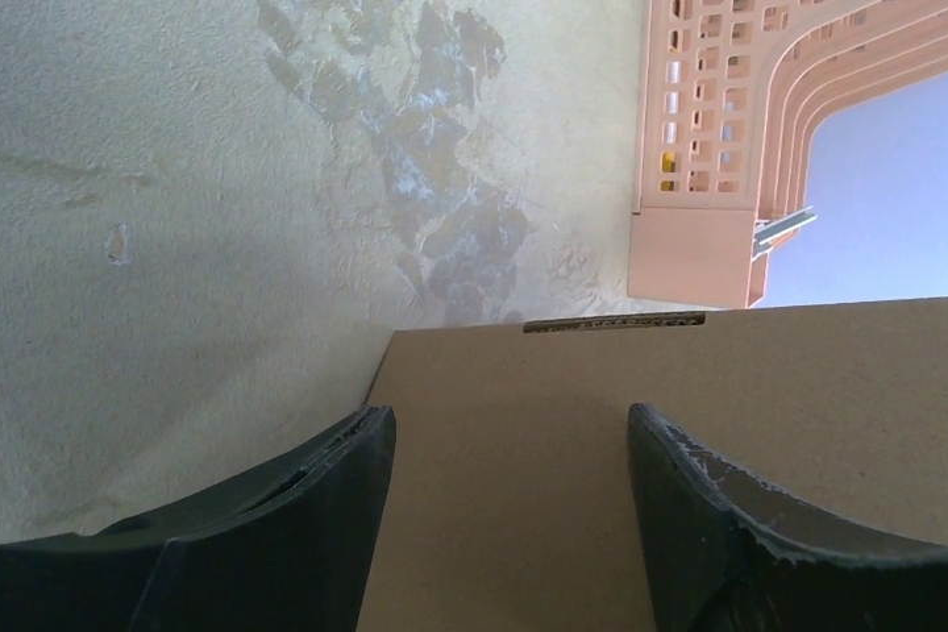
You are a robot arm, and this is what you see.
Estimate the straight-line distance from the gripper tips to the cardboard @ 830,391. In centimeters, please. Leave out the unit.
8.1
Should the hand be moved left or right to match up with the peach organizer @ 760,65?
right
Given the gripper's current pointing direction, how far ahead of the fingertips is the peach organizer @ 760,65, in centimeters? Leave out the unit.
29.1
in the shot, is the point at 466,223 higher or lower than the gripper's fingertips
higher
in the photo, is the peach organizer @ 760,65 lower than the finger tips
no
